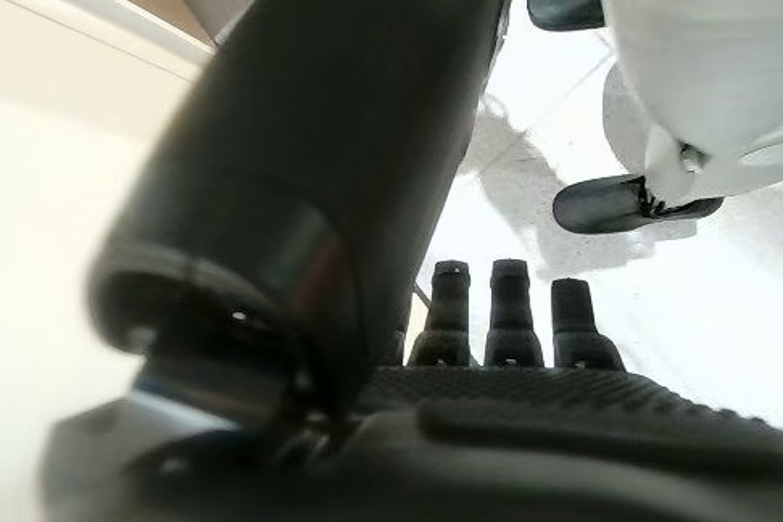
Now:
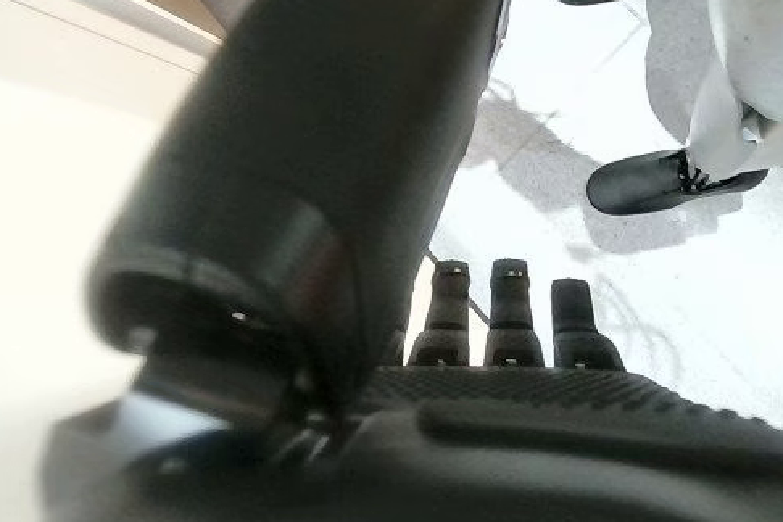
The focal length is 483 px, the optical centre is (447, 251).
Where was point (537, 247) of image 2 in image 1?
hidden
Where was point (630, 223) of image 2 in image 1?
[593, 242]
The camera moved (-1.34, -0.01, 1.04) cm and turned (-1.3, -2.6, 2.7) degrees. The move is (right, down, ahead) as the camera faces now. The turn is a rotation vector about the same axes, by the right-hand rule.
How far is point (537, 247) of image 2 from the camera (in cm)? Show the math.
In image 1: hidden, so can't triangulate
Depth by eye ≈ 75.7 cm
